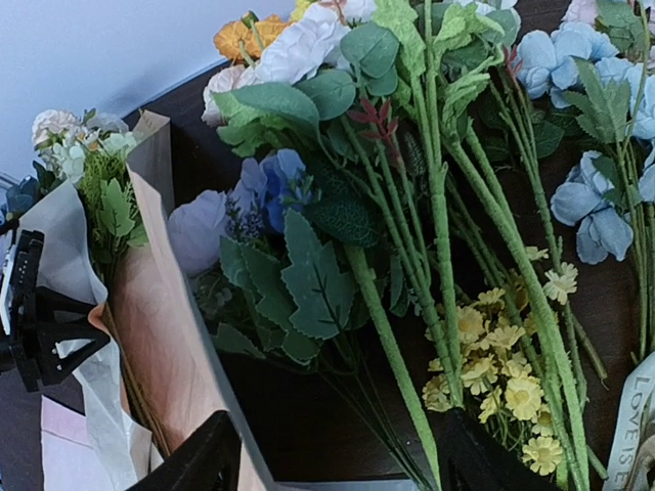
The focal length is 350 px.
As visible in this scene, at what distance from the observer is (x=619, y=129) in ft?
0.538

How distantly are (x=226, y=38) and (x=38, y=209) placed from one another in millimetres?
290

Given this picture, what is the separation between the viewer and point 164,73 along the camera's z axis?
442 mm

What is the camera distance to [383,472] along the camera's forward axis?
0.196 m

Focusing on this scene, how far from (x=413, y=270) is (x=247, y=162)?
113mm

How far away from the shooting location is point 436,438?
190 millimetres

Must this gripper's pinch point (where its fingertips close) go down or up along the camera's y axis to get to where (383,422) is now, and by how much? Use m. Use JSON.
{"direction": "down", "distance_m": 0.059}

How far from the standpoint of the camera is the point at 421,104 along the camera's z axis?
0.188m

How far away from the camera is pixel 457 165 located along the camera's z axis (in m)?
0.215

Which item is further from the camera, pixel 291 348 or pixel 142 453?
pixel 142 453

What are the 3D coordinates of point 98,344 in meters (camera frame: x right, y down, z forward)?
(-0.234, 0.101, 0.283)

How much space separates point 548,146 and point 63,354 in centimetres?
46.8

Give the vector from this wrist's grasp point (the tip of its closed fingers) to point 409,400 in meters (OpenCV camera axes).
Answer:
(0.038, 0.026, 0.072)

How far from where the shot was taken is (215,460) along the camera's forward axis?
75mm

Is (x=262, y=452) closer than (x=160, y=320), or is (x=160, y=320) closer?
(x=262, y=452)

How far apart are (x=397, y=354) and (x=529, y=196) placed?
0.148 metres

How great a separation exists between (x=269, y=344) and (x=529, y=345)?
13.9 centimetres

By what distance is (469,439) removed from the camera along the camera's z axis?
71mm

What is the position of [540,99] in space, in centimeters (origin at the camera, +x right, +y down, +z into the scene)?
(16.5, -11.4, 22.4)

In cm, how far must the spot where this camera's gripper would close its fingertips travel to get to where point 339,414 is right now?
14.4

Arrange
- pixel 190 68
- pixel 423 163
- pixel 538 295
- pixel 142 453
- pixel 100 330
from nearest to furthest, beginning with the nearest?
pixel 538 295, pixel 423 163, pixel 142 453, pixel 100 330, pixel 190 68

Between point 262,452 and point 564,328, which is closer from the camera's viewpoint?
point 564,328

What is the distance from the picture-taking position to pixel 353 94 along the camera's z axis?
182 millimetres

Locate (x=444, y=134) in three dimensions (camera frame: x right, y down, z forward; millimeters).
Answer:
(67, -65, 193)

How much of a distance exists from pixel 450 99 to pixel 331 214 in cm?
10.0

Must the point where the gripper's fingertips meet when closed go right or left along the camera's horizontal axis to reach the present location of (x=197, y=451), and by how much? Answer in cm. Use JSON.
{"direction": "left", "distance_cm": 3.4}

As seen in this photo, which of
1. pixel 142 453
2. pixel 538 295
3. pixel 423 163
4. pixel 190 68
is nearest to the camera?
pixel 538 295
